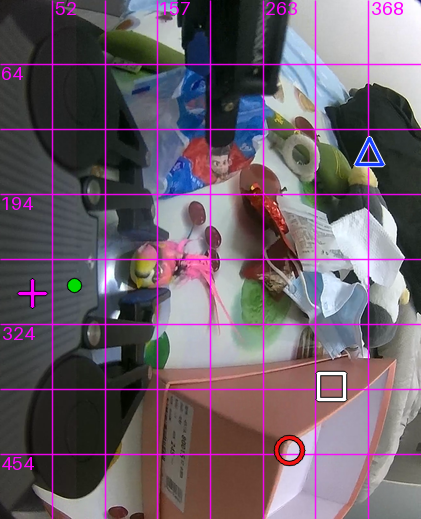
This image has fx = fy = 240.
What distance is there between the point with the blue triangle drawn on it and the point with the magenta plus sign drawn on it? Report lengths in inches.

A straight line from the point with the blue triangle drawn on it to the point with the magenta plus sign drawn on it would be 24.3 in long.

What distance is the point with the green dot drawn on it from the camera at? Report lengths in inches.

Relative to the camera, the point with the green dot drawn on it sits at a depth of 2.0 in.

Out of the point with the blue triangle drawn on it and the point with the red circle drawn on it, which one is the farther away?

Given the point with the blue triangle drawn on it and the point with the red circle drawn on it, the farther one from the lens is the point with the blue triangle drawn on it.

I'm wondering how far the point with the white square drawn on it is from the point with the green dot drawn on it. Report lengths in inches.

In the real scene, the point with the green dot drawn on it and the point with the white square drawn on it are separated by 7.3 in, point to point.

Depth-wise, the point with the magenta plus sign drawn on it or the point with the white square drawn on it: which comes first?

The nearer to the camera, of the point with the magenta plus sign drawn on it and the point with the white square drawn on it, is the point with the magenta plus sign drawn on it.

